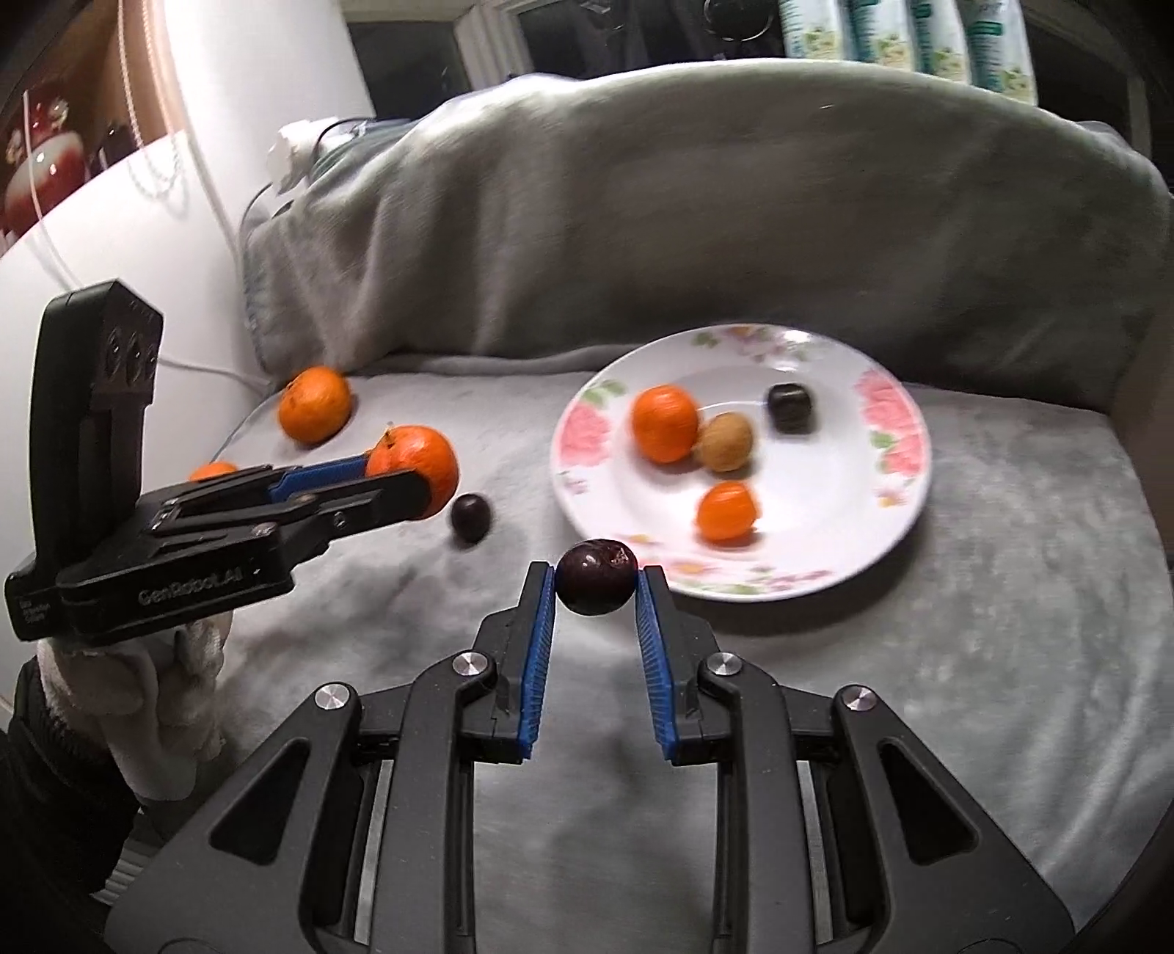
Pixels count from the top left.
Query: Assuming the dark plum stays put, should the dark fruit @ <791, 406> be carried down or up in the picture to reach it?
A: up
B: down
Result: B
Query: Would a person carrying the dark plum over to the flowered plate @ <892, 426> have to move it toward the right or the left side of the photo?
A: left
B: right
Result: B
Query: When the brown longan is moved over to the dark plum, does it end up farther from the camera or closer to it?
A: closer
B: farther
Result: A
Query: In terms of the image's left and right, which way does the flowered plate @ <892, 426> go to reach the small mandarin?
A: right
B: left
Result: B
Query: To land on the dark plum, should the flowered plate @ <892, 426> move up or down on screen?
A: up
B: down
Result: B
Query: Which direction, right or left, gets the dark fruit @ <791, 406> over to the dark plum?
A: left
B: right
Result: A
